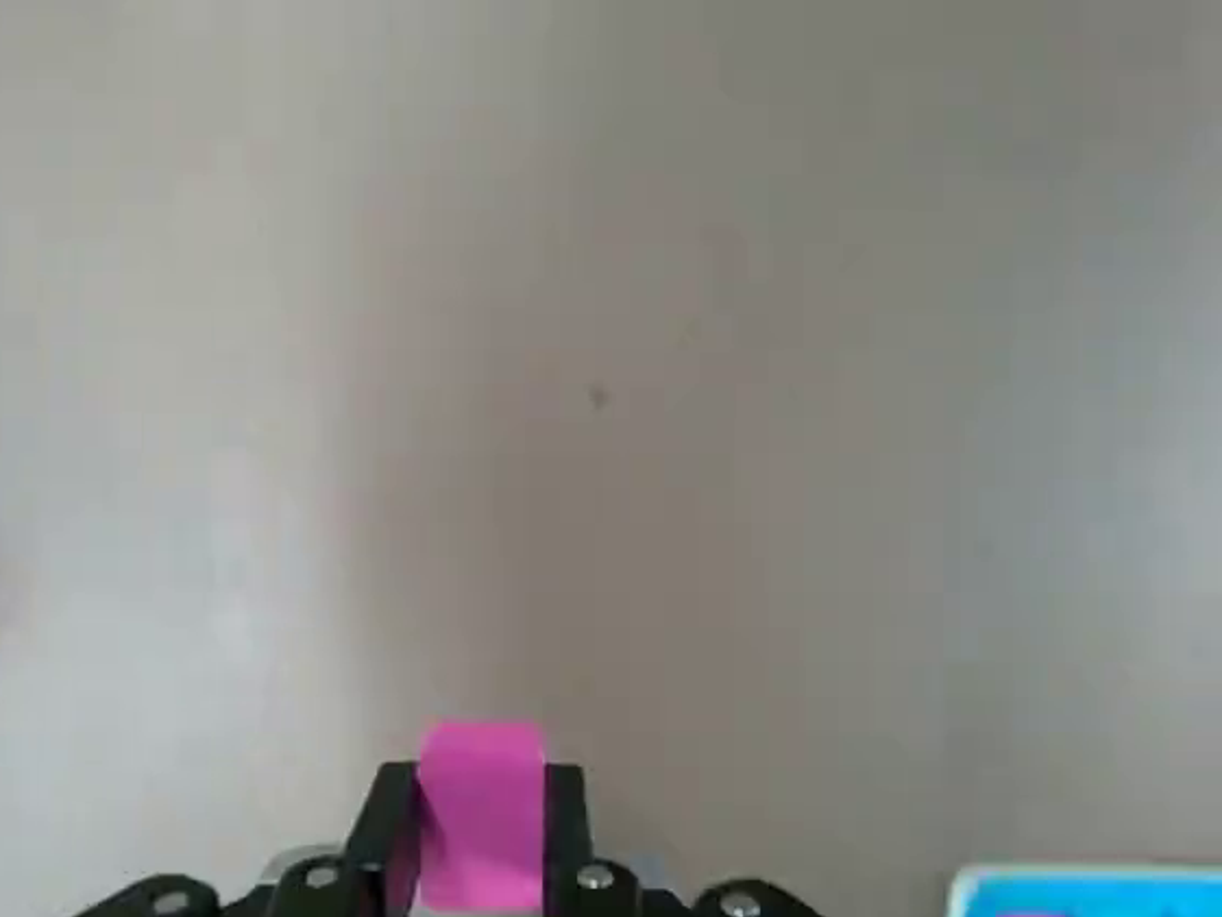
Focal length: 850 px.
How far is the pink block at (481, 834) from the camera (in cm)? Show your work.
Real span ~ 3.2 cm
Opposite edges: (481, 724), (481, 909)
Apparent span = 909 - 724 = 185 px
Depth = focal length * real span / apparent span = 850 * 3.2 / 185 = 14.7 cm
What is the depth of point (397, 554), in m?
0.247
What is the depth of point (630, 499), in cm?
24.6
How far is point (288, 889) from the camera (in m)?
0.106
